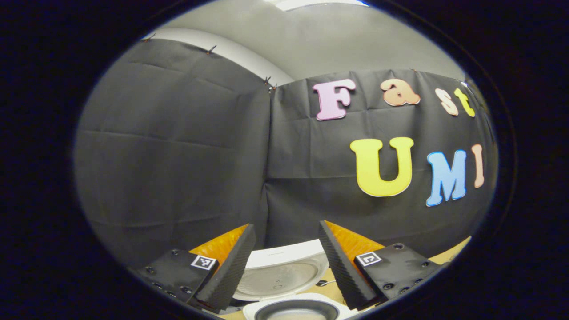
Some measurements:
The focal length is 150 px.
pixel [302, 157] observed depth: 32 inches
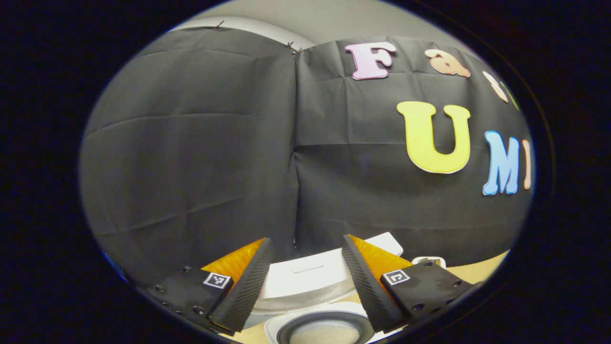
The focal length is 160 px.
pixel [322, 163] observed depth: 28 inches
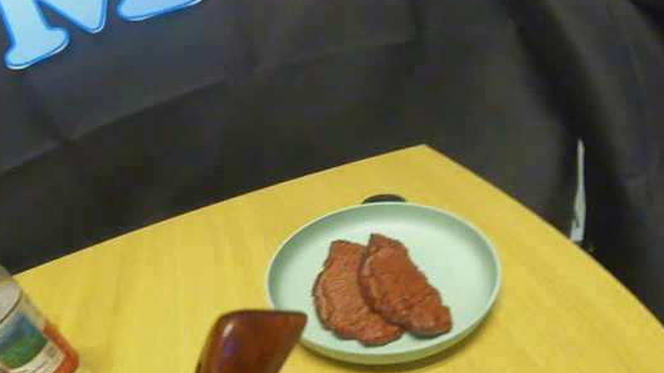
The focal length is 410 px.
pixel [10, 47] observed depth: 19 inches
